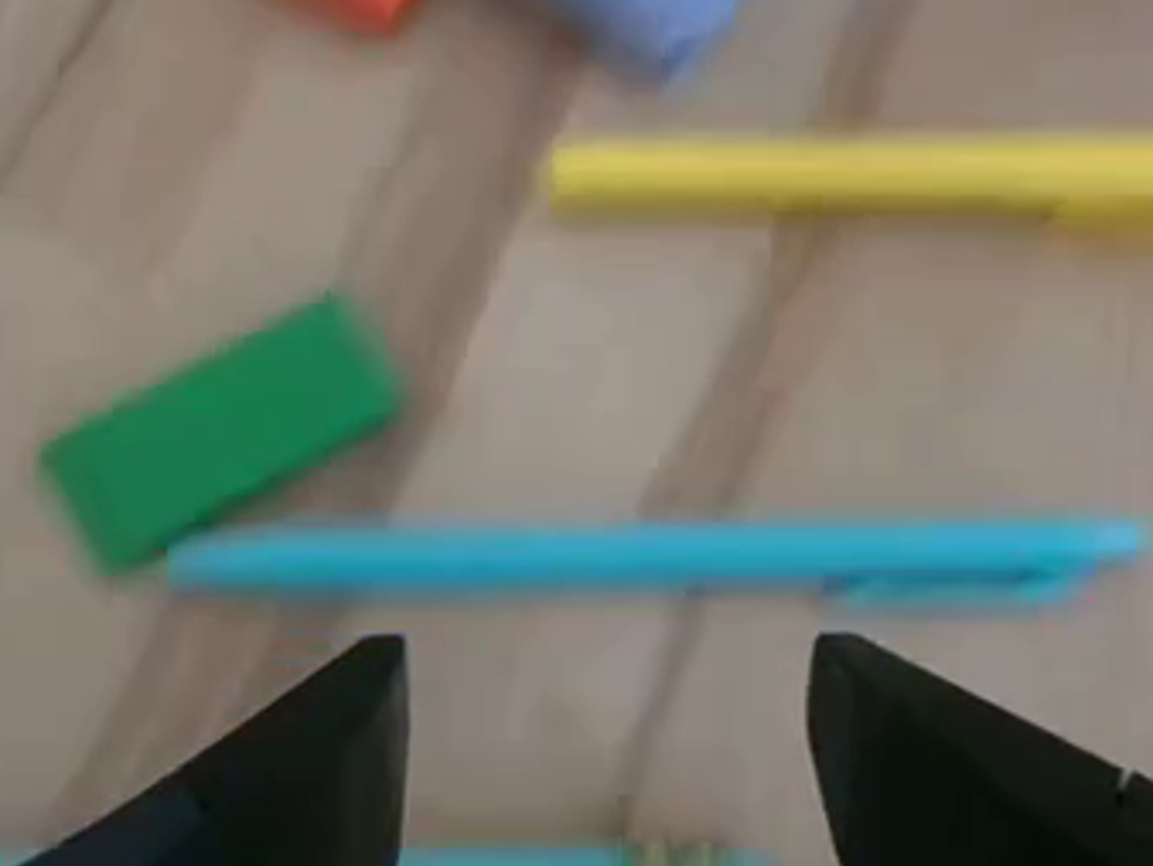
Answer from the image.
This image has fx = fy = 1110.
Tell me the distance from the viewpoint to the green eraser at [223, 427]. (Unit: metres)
0.153 metres
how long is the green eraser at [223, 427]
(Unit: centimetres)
5.0 centimetres
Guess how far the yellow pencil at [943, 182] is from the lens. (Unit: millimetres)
176 millimetres
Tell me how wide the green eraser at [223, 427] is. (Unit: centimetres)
2.1 centimetres
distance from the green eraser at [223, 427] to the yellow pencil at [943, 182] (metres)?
0.119 metres
